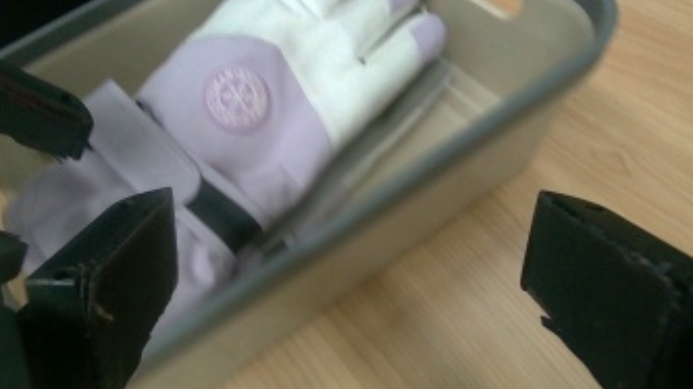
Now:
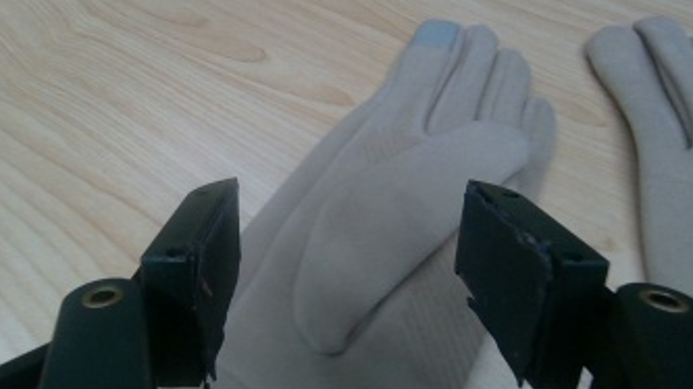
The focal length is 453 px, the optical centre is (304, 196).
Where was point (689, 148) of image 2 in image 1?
out of view
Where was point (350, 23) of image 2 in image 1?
out of view
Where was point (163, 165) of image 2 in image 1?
out of view
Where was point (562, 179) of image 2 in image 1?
out of view
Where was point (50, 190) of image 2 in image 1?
out of view
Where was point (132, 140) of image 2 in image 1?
out of view
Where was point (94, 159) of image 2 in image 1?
out of view
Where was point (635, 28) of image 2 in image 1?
out of view
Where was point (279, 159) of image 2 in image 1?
out of view
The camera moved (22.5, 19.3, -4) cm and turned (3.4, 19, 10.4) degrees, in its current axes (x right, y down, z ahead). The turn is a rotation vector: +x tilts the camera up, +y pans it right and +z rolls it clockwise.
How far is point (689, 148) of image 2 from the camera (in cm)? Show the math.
Match in image 1: out of view, so can't triangulate
Depth ≈ 17.2 cm
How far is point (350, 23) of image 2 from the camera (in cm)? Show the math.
Match in image 1: out of view, so can't triangulate
Depth ≈ 23.5 cm
